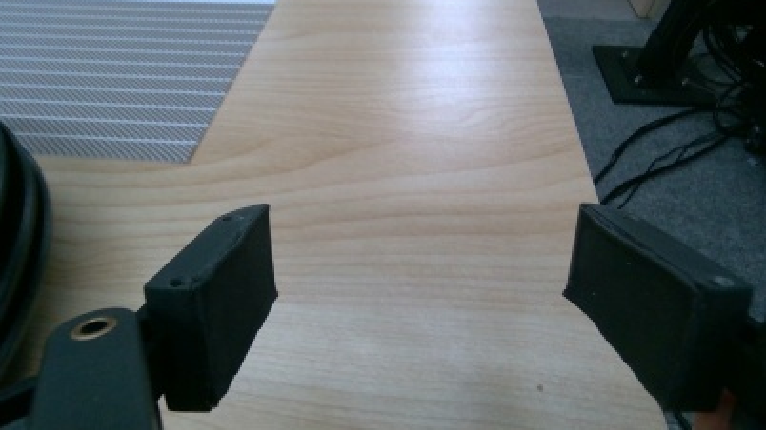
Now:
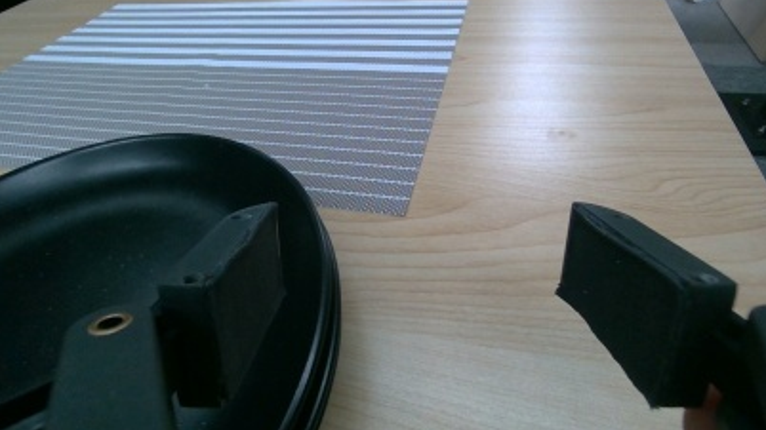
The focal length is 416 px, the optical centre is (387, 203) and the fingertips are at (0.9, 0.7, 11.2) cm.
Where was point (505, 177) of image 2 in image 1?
[312, 114]
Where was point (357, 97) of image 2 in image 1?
[160, 32]
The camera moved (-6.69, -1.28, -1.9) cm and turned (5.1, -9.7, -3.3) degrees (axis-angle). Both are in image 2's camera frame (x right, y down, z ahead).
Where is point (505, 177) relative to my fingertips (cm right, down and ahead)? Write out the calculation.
In image 1: (312, 114)
Lens distortion: small
Without the rotation = (312, 114) rotated by (-5.1, 9.7, 3.3) degrees = (388, 151)
Shift in x = 388 - 505 = -117 px
Pixels from centre = 388 - 387 = 1 px
Depth = (focal length * move right - pixels from centre * move ahead) / shift = (416 * (-6.69) - 1 * (-1.9)) / (-117) = (-2783.04 - (-1.9)) / (-117) = -2781.14 / (-117) = 23.8 cm
Right of the camera = (x - centre x) * depth / focal length = (505 - 387) * 23.8 / 416 = 6.8 cm
Down from the camera = (y - centre y) * depth / focal length = (177 - 203) * 23.8 / 416 = -1.5 cm
Offset = (right, down, depth) - fingertips = (6.8, -1.5, 23.8) - (0.9, 0.7, 11.2) = (5.9, -2.2, 12.6) cm
Between the fingers? no
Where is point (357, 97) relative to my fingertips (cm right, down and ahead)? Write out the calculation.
In image 1: (160, 32)
Lens distortion: small
Without the rotation = (160, 32) rotated by (-5.1, 9.7, 3.3) degrees = (258, 75)
Shift in x = 258 - 357 = -99 px
Pixels from centre = 258 - 387 = -129 px
Depth = (focal length * move right - pixels from centre * move ahead) / shift = (416 * (-6.69) - (-129) * (-1.9)) / (-99) = (-2783.04 - 245.1) / (-99) = -3028.14 / (-99) = 30.6 cm
Right of the camera = (x - centre x) * depth / focal length = (357 - 387) * 30.6 / 416 = -2.2 cm
Down from the camera = (y - centre y) * depth / focal length = (97 - 203) * 30.6 / 416 = -7.8 cm
Offset = (right, down, depth) - fingertips = (-2.2, -7.8, 30.6) - (0.9, 0.7, 11.2) = (-3.1, -8.5, 19.4) cm
Between the fingers? no
